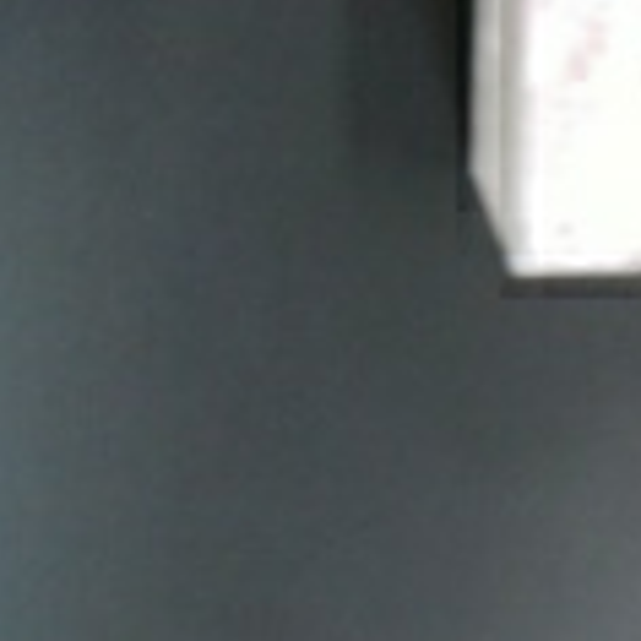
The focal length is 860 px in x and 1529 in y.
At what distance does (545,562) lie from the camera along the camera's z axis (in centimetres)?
12.2

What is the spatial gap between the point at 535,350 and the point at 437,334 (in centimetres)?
1.4

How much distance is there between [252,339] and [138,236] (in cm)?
1.6

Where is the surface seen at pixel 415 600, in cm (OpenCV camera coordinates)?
(1.4, 2.3, 12.2)

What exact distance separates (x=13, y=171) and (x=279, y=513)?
4.2 centimetres

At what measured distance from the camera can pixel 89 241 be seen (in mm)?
115

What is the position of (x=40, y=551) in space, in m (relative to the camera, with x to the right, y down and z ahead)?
(-0.037, 0.018, 0.121)

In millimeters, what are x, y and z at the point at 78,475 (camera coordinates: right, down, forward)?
(-32, 12, 119)

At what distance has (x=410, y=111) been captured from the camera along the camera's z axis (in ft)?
0.366

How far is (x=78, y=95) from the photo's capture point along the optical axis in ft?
0.368

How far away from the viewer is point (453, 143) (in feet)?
0.367

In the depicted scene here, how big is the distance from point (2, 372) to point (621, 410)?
0.276ft

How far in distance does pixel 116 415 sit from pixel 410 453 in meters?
0.039

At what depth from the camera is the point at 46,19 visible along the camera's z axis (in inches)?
4.36

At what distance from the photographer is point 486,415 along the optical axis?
0.389 feet

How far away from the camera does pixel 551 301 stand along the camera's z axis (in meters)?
0.116

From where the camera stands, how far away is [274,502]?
0.119 meters
